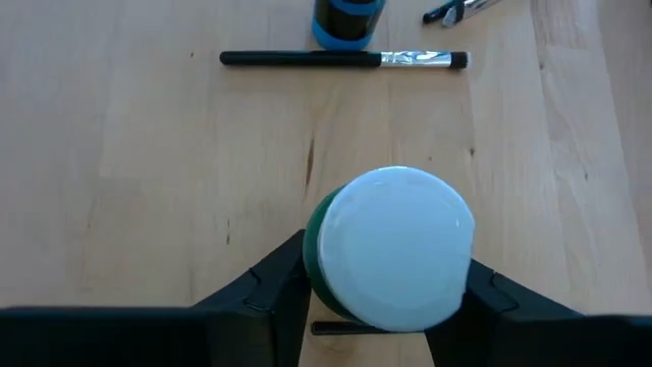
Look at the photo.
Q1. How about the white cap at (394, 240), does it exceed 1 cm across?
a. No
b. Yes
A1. b.

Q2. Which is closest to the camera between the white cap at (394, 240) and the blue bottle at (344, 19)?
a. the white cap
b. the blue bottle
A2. a.

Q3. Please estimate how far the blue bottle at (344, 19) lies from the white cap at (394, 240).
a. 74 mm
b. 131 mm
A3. b.

